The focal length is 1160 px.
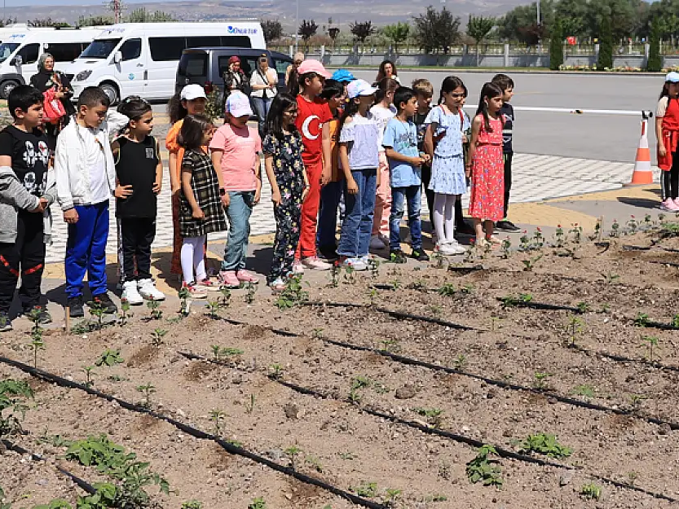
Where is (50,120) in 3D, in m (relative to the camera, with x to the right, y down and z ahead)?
(-2.29, -1.06, 9.26)

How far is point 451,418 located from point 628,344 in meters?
1.79

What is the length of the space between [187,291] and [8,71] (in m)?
26.2

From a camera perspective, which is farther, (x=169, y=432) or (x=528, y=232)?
(x=528, y=232)

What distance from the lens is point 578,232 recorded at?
11.2 metres

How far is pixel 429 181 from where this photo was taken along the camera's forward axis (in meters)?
11.1

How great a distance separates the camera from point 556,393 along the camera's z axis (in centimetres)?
658

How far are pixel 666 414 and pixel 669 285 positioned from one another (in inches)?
126

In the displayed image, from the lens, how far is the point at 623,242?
36.3 feet

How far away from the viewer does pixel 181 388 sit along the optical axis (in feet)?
22.5

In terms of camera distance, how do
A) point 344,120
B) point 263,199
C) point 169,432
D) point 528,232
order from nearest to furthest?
point 169,432
point 344,120
point 528,232
point 263,199

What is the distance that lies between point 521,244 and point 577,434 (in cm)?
509

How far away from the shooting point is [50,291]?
935 cm

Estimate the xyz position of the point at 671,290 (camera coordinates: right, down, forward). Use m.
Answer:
(2.56, 0.28, 8.94)

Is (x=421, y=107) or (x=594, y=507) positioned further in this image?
(x=421, y=107)

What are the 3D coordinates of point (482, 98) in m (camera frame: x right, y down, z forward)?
(1.32, -1.45, 10.77)

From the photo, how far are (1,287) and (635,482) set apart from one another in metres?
4.75

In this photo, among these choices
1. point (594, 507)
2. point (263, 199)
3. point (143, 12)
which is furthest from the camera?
point (143, 12)

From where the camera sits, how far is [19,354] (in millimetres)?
7536

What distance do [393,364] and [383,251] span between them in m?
3.77

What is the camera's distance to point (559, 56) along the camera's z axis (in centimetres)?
5916

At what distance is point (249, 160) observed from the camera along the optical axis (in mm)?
9181

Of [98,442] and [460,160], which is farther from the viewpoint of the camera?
[460,160]
